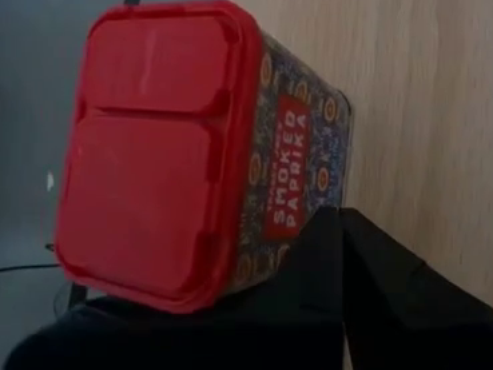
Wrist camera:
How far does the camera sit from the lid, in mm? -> 86
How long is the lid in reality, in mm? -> 60
